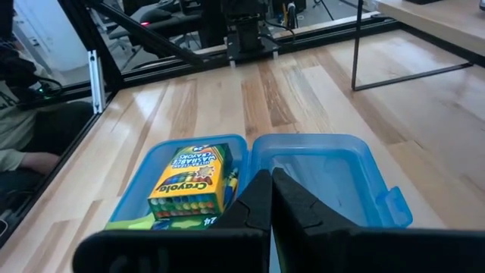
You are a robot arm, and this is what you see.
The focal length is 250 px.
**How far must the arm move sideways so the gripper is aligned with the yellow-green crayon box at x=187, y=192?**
left by 6.6 centimetres

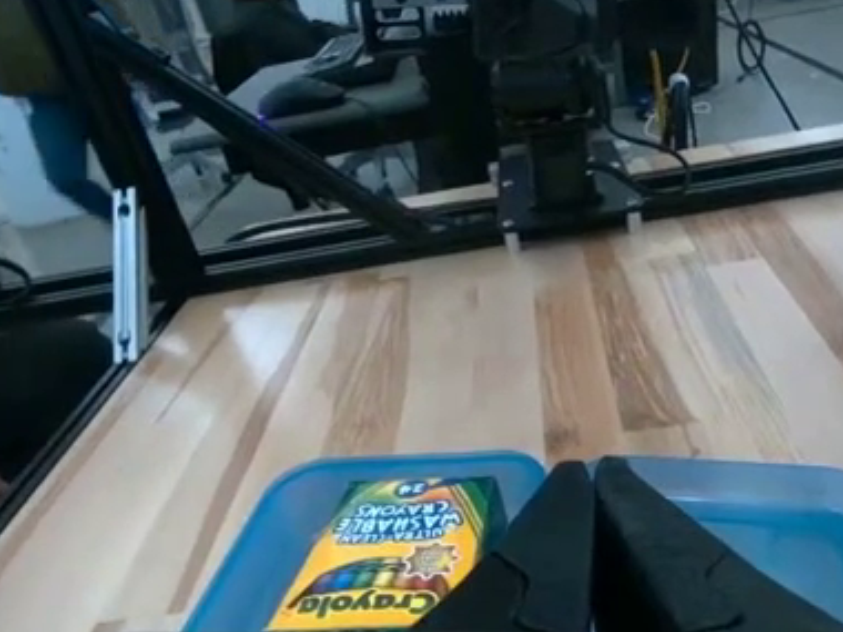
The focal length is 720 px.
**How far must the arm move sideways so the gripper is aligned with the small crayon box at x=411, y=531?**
left by 5.2 centimetres

